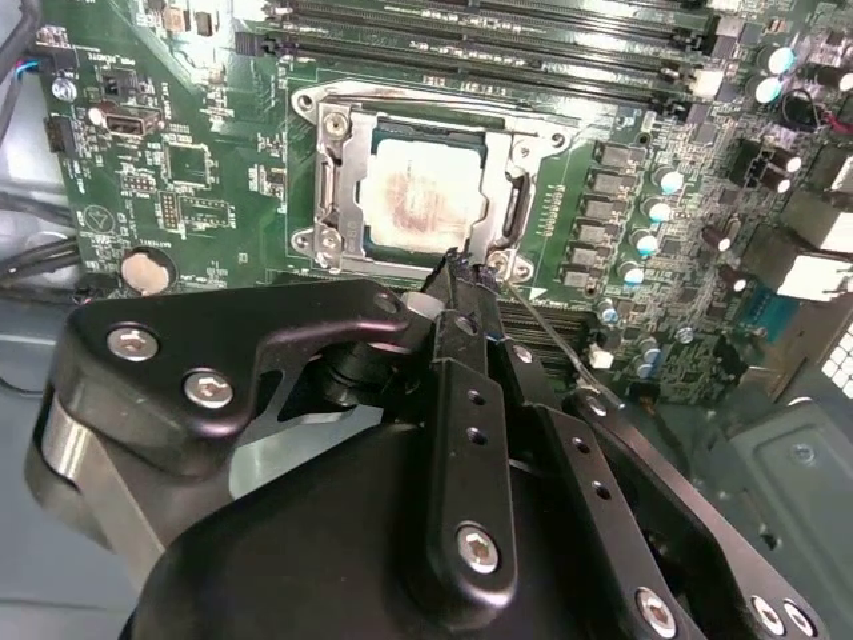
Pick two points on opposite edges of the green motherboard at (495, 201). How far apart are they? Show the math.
Real span ~ 28.8 cm
Endpoints: (69, 201), (787, 201)
Span in pixels = 787 - 69 = 718 px
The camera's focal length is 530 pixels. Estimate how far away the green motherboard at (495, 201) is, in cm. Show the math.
Depth = focal length * real span / span in pixels = 530 * 28.8 / 718 = 21.3 cm
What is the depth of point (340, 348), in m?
0.10
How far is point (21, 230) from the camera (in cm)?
23.8
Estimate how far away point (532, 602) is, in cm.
6.6
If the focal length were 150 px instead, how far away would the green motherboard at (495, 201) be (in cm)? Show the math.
Depth = focal length * real span / span in pixels = 150 * 28.8 / 718 = 6.0 cm
